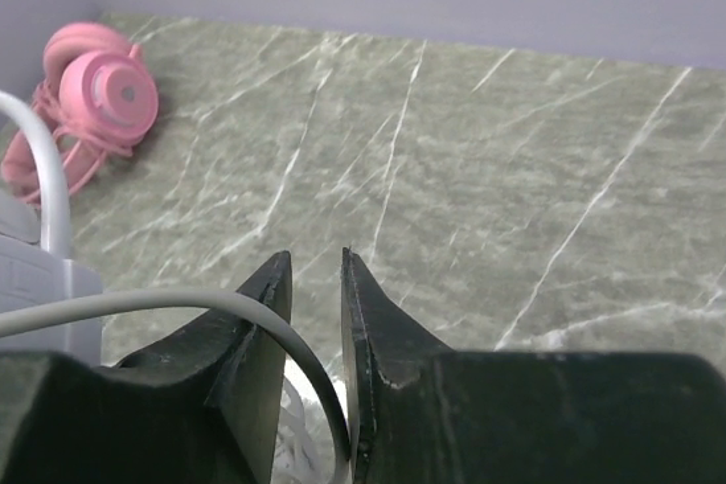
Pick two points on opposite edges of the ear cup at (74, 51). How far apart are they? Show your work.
Actual size ≈ 9.3 cm
Endpoints: (44, 69), (113, 30)
Size in the image = √((113 − 44)² + (69 − 30)²) = 79 px
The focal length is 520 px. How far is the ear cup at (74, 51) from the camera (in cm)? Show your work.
Distance = focal length × actual size / size in the image = 520 × 9.3 / 79 = 61.2 cm
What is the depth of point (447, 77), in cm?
52.0
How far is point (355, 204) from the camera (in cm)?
47.1
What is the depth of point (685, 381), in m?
0.033
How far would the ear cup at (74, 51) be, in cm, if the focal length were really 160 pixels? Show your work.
Distance = focal length × actual size / size in the image = 160 × 9.3 / 79 = 18.8 cm
